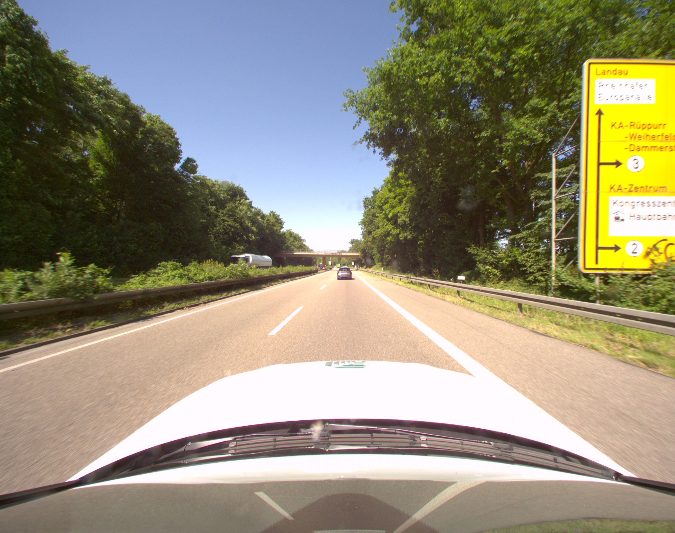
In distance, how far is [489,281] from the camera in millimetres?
13219

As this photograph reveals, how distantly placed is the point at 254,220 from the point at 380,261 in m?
34.4

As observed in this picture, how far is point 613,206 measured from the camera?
6.31 m

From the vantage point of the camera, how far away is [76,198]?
24524 mm

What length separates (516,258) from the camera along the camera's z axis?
37.4 feet

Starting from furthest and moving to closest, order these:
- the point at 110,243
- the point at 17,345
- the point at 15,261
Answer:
the point at 110,243 → the point at 15,261 → the point at 17,345

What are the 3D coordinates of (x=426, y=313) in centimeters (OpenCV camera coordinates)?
(271, 153, 810)

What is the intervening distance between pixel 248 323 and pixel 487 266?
14.8 m

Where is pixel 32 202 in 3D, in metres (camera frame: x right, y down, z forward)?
(-27.61, -5.55, 22.54)

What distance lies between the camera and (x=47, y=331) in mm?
5661

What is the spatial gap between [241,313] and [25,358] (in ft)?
15.1

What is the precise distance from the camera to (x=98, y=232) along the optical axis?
2521 cm

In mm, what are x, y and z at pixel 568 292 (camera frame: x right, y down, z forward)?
(8119, 959, 9054)

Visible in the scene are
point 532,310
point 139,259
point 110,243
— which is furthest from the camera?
point 139,259

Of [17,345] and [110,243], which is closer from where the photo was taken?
[17,345]

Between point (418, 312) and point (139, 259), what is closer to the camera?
point (418, 312)

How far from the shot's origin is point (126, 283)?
32.2 ft

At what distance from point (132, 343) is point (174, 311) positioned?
4.34m

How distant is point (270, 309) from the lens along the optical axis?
935cm

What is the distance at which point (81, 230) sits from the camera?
22816mm

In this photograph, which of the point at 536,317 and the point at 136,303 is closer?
the point at 536,317

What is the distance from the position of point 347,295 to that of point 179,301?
7636 millimetres

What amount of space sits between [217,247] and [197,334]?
47790 mm
